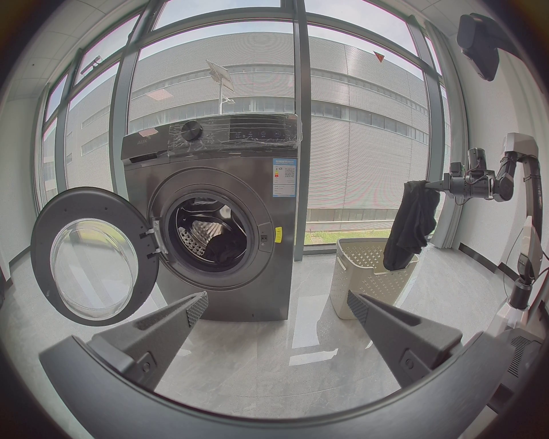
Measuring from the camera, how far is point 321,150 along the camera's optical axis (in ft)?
3.163

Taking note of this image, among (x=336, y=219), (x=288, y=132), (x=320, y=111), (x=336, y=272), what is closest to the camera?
(x=288, y=132)

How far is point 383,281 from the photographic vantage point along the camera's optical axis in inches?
20.36

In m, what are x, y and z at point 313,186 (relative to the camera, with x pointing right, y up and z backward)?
(0.292, 0.243, -1.063)

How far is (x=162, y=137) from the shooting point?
34.2 centimetres

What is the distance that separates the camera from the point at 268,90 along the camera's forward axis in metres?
0.816

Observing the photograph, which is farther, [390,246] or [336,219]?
[336,219]

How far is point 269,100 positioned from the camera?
0.845m

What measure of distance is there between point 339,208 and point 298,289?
2.318ft

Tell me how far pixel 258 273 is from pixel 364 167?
3.628ft

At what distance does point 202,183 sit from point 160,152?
162 mm

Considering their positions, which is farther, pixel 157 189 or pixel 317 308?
pixel 317 308

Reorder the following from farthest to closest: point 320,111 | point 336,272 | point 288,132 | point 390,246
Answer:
point 320,111 → point 336,272 → point 390,246 → point 288,132

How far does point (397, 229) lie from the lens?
0.431m

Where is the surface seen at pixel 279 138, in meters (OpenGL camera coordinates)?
(0.015, 0.218, -0.368)

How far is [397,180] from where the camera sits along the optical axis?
1.095m

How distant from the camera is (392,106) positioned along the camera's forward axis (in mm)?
846

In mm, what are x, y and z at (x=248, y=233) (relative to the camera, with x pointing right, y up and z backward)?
(-83, -43, -470)

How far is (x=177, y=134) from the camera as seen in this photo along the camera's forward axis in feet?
1.132

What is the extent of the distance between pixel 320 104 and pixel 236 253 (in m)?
1.072

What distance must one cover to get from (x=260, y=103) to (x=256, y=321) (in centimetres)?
129.4

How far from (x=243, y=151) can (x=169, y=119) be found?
100.1cm

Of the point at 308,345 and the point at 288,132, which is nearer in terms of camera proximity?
the point at 288,132
